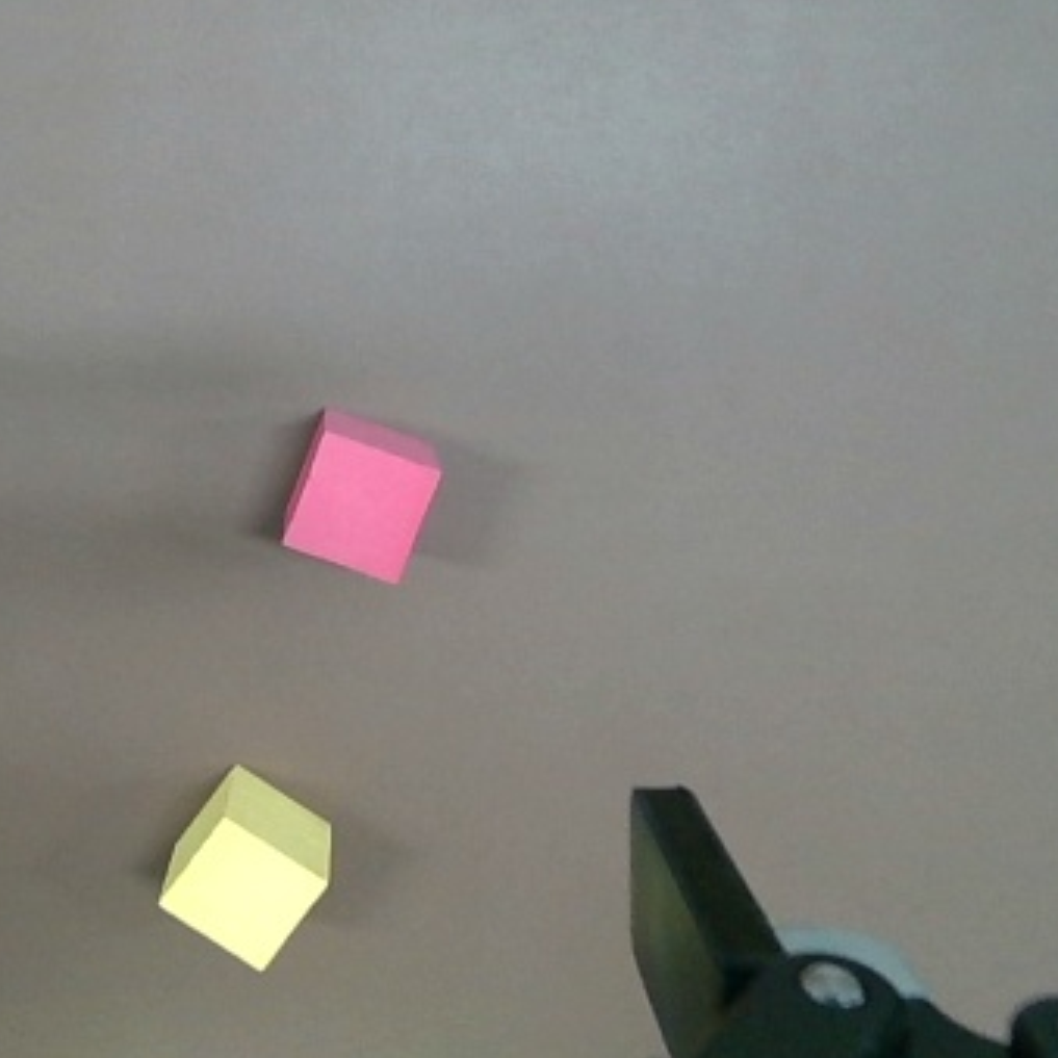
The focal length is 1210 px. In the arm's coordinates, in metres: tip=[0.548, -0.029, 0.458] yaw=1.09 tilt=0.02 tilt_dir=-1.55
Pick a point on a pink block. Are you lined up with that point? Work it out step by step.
Pink block: pixel (366, 482)
Where the gripper would land: (342, 374)
Gap right in the image ~ 0.012 m
Gap up in the image ~ -0.045 m
Image right, in the arm's axes = (cos(yaw), sin(yaw)) = (cos(1.09), sin(1.09)) = (0.462, 0.887)
Image up, in the arm's axes = (-sin(yaw), cos(yaw)) = (-0.887, 0.462)
Move = gap right * image right + gap up * image up = 0.012 * (0.462, 0.887) + (-0.045) * (-0.887, 0.462) = (0.045, -0.010) m
Target = tip + move = (0.548, -0.029) + (0.045, -0.010) = (0.593, -0.039) m
Length of the move = sqrt(0.045**2 + (-0.010)**2) = 0.046 m
Lined up (within 0.02 m)? 0.046 >= 0.02, so no
